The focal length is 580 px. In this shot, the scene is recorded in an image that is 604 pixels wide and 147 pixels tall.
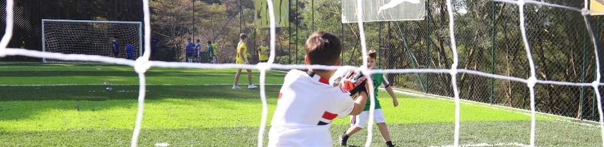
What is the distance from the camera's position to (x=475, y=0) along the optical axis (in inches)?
478

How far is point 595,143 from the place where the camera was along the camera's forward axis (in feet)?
19.6

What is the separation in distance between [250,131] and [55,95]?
4619mm

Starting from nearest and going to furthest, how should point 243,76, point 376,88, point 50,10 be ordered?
point 376,88, point 243,76, point 50,10

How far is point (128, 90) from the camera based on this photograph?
10.4 meters

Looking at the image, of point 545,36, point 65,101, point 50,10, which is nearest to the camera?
point 65,101

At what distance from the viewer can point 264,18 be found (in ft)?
66.7

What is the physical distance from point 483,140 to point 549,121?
93.5 inches

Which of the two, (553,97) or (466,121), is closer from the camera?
(466,121)

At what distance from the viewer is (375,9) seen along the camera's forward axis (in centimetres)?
1232

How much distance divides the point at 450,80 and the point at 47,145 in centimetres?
984

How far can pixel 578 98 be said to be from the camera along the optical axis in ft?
35.3

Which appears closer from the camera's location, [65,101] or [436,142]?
[436,142]

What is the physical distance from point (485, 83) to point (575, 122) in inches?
193

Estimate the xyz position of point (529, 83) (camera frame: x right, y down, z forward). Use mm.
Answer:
(1257, 54, 3249)

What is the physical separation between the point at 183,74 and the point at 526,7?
9358 millimetres

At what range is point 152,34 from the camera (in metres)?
30.0

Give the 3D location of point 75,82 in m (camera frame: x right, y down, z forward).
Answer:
(-4.67, 0.19, 11.92)

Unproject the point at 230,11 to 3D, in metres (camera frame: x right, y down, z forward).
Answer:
(-3.87, -3.39, 31.51)

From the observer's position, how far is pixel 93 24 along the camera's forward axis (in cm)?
2642

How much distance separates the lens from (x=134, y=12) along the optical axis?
28372 mm

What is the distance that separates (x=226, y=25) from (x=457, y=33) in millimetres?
16362

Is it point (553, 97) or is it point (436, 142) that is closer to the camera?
point (436, 142)
